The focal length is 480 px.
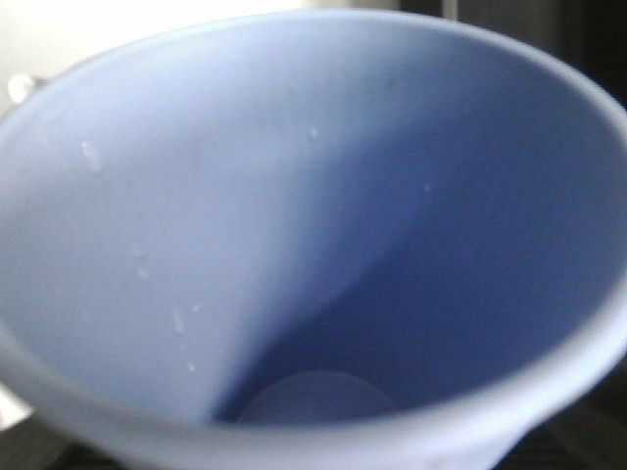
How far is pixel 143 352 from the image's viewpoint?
0.099 meters

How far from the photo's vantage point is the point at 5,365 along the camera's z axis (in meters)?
0.052

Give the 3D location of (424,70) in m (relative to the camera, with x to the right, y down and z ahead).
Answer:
(0.022, -0.031, 0.097)

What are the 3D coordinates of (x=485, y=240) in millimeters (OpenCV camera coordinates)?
(33, 3, 95)

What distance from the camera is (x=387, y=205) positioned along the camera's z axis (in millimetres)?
115

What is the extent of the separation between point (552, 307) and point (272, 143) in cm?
6.9

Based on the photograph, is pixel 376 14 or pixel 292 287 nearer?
pixel 376 14

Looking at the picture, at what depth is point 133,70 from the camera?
9.3cm

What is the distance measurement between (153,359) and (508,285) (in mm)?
74

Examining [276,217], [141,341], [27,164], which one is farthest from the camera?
[276,217]

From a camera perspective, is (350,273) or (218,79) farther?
(350,273)

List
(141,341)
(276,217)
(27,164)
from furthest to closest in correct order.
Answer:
(276,217) > (141,341) > (27,164)

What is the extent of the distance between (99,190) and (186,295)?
1.28 inches

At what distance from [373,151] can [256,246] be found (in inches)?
1.49

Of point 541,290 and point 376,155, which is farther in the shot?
point 376,155

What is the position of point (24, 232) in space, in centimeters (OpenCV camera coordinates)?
(-4.5, 0.1, 7.4)

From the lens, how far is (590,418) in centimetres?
7.2

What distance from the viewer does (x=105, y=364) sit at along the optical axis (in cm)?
8.5

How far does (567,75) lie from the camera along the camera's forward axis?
7.6cm

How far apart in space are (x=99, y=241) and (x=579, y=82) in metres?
0.087

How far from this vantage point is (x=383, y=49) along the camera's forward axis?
0.331 feet

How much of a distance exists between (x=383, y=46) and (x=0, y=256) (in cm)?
7.9

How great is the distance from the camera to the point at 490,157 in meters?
0.090
